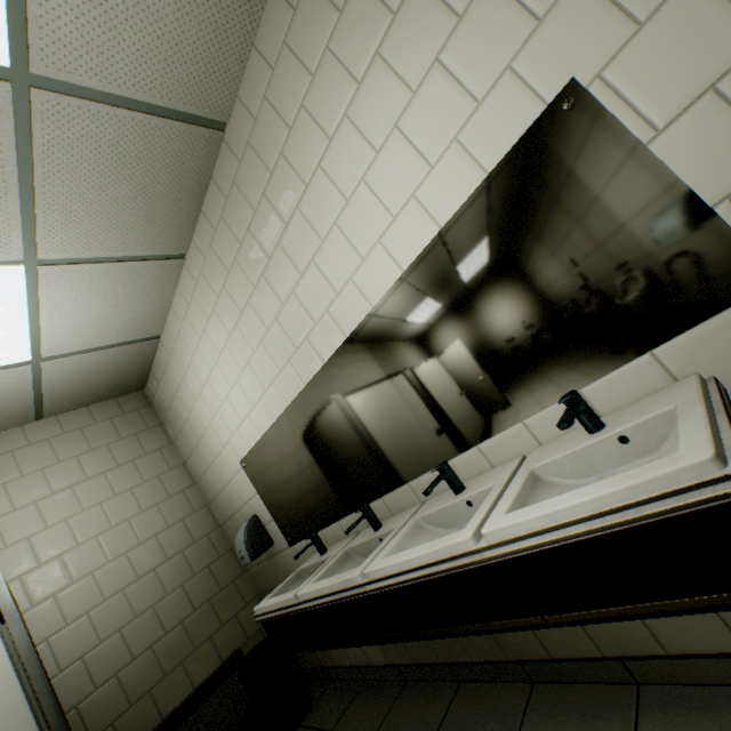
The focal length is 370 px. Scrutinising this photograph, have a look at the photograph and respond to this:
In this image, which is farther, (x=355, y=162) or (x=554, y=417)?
(x=355, y=162)

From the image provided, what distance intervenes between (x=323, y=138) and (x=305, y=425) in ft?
5.30

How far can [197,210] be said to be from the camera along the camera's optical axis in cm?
244

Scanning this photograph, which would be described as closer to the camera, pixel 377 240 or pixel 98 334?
pixel 377 240

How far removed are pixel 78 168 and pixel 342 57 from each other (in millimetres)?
1383

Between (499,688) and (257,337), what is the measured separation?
2.40 metres

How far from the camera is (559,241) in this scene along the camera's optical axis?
4.06 feet

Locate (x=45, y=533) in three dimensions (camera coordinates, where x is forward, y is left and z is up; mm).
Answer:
(2951, 2587, -1360)

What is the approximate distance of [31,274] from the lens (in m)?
2.13

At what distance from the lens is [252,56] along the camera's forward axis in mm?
1837

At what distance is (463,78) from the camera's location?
1284 millimetres

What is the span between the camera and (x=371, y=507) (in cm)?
220

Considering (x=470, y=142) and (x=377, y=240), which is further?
(x=377, y=240)

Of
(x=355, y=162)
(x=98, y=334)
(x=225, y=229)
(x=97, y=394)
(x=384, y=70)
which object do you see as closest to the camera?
(x=384, y=70)

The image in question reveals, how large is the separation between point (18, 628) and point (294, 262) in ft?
7.65

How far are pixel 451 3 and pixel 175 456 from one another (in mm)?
4065

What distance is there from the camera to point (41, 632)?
2658 mm

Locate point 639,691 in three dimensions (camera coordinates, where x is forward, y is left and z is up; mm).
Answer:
(1432, -1071, -1277)

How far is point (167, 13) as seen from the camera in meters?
1.52

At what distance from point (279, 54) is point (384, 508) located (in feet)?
7.89

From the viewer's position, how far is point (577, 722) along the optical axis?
148 centimetres

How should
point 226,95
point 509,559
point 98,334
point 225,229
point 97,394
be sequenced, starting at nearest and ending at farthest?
point 509,559
point 226,95
point 225,229
point 98,334
point 97,394

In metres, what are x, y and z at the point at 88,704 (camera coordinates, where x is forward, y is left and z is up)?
(2.59, 1.97, -2.40)
